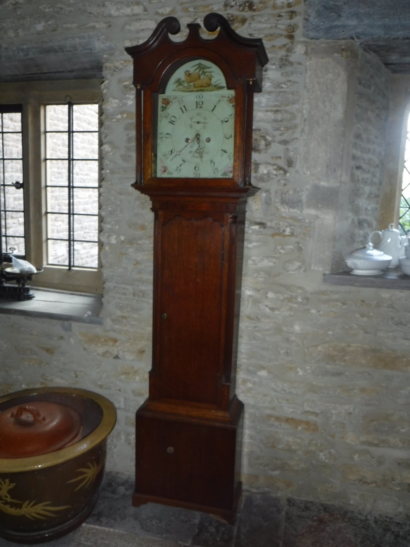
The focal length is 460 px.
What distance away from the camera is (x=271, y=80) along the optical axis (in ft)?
7.38

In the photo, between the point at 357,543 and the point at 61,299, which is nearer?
the point at 357,543

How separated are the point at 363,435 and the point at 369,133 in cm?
162

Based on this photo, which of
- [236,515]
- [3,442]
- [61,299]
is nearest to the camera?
[3,442]

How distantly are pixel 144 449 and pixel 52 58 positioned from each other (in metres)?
2.24

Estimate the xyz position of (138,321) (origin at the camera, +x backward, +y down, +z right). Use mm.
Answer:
(-2594, 275, -377)

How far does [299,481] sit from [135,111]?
2.11 m

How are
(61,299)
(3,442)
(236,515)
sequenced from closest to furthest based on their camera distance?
1. (3,442)
2. (236,515)
3. (61,299)

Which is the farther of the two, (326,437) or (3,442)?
(326,437)

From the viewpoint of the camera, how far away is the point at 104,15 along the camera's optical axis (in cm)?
241

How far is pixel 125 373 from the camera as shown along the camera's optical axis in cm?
266

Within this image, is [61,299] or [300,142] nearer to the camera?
[300,142]

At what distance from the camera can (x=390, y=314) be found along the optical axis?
2287mm

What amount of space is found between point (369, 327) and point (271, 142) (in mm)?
1056

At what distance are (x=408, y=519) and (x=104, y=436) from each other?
165cm

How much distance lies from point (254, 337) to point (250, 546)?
995 mm

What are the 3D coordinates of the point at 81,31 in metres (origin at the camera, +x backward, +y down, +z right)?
(-2.46, -1.30, -0.66)

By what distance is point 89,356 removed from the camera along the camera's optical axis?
8.90 ft

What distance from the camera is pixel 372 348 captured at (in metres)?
2.33

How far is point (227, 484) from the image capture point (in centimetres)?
228

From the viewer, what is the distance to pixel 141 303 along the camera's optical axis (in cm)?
257

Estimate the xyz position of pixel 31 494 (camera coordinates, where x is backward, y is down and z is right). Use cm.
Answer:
(-198, 96, -75)

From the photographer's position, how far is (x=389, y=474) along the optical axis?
94.7 inches
